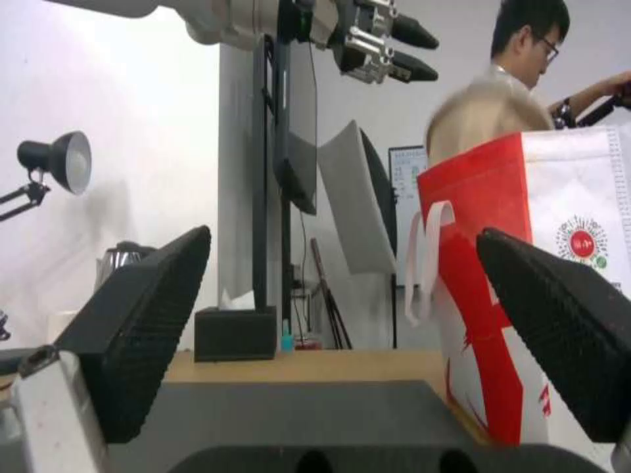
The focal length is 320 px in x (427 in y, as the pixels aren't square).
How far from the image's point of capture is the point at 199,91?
37.91 inches

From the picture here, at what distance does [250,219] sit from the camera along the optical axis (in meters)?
1.218

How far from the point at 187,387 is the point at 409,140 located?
2.727 m

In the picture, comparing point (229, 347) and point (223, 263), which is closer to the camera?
point (229, 347)

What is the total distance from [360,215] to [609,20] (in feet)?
9.269

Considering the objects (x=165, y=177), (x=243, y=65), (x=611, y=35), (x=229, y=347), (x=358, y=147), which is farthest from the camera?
(x=611, y=35)

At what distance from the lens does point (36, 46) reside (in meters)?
1.014

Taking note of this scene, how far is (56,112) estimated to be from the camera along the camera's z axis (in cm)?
100.0

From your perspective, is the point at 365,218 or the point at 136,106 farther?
the point at 365,218

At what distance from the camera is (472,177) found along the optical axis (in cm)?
38.0

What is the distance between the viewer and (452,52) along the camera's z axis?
291.9cm

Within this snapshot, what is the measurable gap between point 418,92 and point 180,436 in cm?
303.1

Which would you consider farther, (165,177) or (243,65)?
(243,65)

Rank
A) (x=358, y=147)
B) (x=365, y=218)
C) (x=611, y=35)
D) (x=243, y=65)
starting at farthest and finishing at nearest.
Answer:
1. (x=611, y=35)
2. (x=365, y=218)
3. (x=358, y=147)
4. (x=243, y=65)

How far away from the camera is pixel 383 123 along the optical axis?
3.021 metres

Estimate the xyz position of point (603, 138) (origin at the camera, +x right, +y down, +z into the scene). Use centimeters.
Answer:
(30.1, -7.9, 33.2)

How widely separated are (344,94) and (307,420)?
9.699 ft

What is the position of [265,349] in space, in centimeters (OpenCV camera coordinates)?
(-13.6, 21.6, 83.3)

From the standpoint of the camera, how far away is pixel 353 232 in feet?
6.657

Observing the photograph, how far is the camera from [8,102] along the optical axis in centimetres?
101.6

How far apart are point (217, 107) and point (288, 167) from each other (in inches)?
10.46

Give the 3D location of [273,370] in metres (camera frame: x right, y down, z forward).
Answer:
(-0.103, 0.232, 0.751)

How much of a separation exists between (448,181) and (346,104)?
288.9 cm
